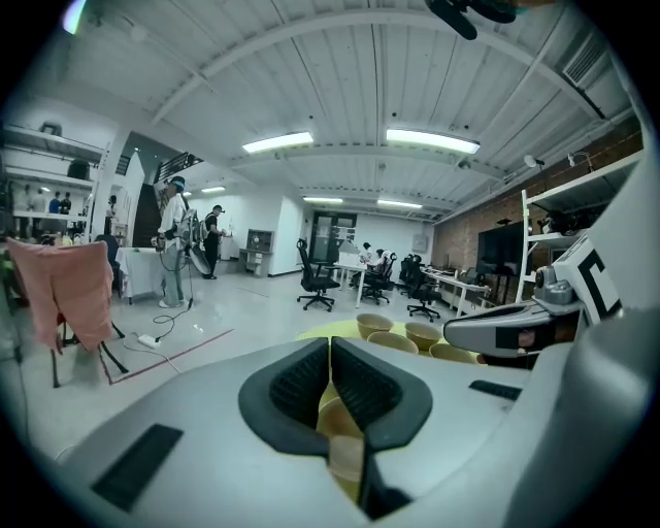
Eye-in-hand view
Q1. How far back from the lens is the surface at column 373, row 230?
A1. It's roughly 5.09 m from the lens.

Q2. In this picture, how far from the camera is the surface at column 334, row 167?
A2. Looks like 3.37 m.

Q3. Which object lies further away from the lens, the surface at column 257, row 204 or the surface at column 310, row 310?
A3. My answer is the surface at column 257, row 204.

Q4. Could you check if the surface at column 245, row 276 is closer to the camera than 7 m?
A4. yes

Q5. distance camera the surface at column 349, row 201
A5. About 4.81 m from the camera.

